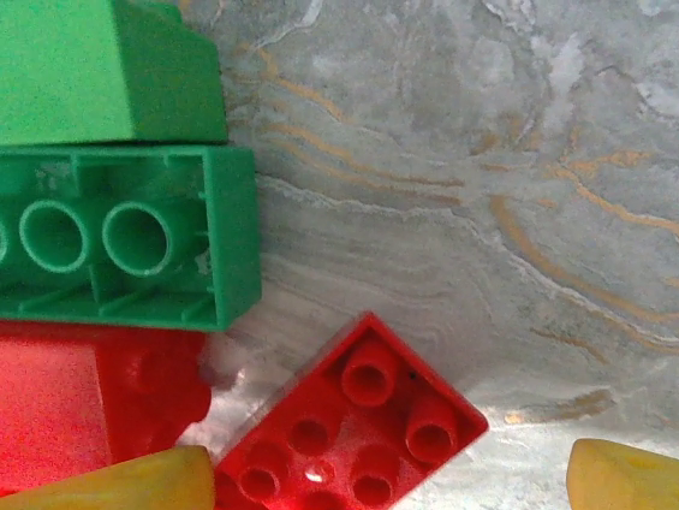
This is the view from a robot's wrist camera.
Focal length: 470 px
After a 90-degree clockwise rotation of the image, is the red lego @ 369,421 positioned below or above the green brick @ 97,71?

below

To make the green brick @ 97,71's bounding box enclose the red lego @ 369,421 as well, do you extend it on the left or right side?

right

